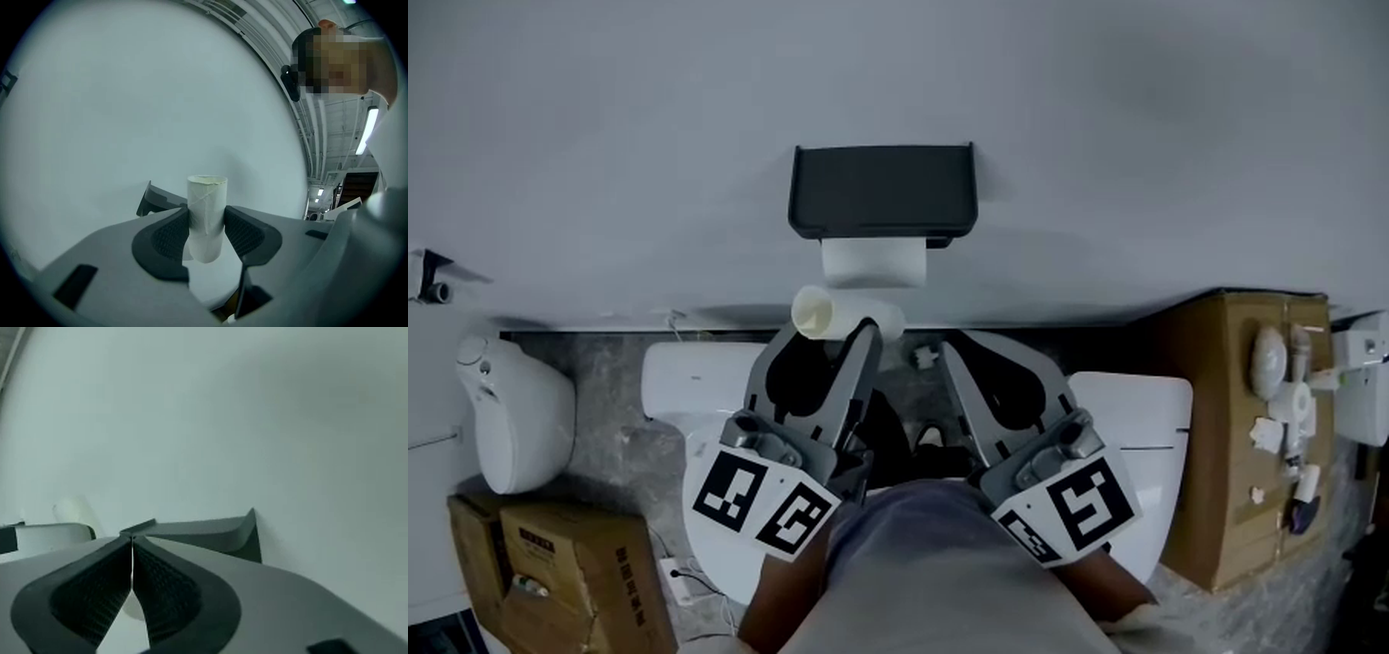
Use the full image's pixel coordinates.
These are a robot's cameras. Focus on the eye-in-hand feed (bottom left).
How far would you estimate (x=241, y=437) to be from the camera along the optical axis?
0.854 feet

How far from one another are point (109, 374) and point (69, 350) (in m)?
0.326

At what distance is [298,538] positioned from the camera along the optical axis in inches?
9.80

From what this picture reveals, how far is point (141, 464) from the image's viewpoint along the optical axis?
33.5cm

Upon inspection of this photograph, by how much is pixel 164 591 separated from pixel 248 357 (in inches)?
11.43

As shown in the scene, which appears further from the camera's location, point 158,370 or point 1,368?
point 1,368

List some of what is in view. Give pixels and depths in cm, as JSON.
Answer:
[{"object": "holder", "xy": [204, 531], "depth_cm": 21.3}]

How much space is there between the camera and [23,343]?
71.6cm

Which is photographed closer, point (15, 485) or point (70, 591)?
point (70, 591)

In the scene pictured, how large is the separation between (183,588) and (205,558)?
0.022 m

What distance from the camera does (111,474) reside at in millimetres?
373

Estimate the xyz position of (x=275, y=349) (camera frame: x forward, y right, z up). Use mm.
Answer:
(219, 113, 182)

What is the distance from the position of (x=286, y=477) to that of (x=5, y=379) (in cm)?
236.6

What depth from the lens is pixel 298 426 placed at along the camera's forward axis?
23.1 cm

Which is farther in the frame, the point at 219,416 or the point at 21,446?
the point at 21,446

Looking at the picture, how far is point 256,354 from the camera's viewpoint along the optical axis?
0.229m

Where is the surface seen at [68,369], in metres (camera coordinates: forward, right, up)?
(0.426, -0.445, 0.405)

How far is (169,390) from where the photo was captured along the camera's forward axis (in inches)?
11.46
